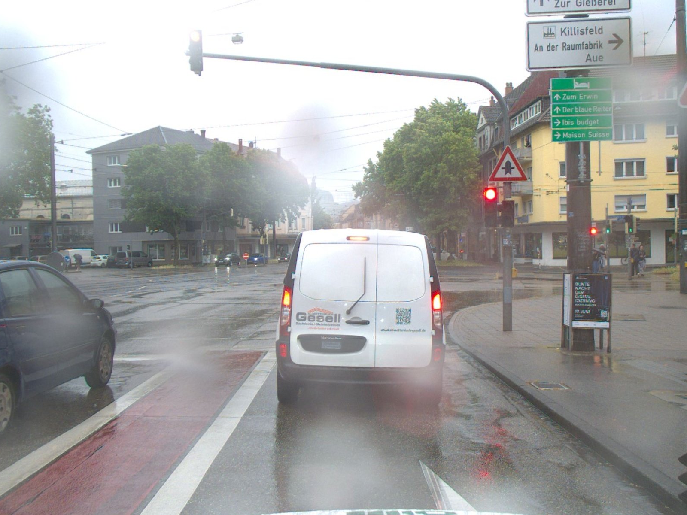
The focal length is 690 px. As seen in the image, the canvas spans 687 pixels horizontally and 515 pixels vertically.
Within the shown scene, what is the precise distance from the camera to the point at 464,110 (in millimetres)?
11884

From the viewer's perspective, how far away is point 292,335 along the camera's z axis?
690 cm

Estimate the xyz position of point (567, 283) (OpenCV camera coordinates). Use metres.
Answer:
(3.90, 0.43, 11.93)

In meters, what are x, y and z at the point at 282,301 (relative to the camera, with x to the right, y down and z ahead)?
(-0.60, 0.42, 6.88)

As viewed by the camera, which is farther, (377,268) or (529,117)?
(529,117)

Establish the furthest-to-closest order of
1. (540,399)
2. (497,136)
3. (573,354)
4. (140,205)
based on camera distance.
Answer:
(140,205) → (497,136) → (573,354) → (540,399)

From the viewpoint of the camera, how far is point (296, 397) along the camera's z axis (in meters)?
6.71

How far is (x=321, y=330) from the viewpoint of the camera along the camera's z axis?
686cm

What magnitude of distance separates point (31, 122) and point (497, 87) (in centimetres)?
7084

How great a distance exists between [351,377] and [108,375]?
3.15 meters

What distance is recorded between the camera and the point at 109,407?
8291 millimetres

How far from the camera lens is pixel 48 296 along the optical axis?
6.79 meters

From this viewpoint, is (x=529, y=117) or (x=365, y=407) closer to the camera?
(x=365, y=407)

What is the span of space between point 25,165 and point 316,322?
76841 millimetres

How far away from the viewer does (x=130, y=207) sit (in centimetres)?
7857

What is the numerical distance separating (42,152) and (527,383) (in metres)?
76.1

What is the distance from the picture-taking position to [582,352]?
11361 millimetres

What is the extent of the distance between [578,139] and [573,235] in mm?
1529

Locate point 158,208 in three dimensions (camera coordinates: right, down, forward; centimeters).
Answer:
(-2038, -513, 7711)

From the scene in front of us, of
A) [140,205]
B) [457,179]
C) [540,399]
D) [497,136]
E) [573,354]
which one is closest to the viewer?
[540,399]

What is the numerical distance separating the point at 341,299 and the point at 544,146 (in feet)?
20.7

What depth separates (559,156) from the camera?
460 inches
